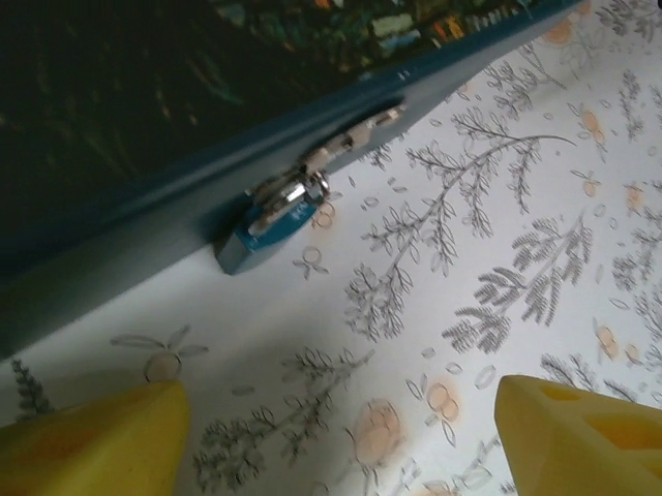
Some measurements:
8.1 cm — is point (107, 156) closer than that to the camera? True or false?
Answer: true
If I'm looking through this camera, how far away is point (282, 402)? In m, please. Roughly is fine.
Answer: 0.11
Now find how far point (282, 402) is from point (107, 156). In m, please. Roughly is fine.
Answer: 0.09
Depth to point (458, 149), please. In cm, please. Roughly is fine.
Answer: 17
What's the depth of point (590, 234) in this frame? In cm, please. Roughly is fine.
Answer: 19
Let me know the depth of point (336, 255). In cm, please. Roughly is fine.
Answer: 13
